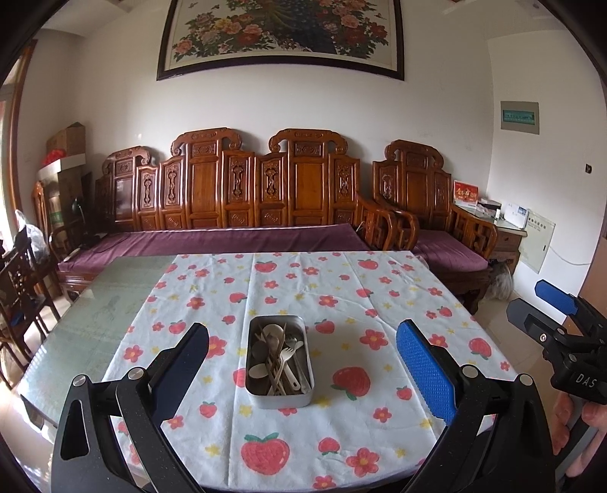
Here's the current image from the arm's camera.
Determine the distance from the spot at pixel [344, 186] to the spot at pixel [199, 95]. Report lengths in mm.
1219 mm
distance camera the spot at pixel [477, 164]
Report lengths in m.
1.524 m
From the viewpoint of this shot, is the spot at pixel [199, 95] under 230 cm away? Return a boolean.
true
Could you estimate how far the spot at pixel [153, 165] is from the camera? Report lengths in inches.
52.6 in
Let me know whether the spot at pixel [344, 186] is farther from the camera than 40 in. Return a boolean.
true
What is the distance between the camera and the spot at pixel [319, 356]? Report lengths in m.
0.481 m
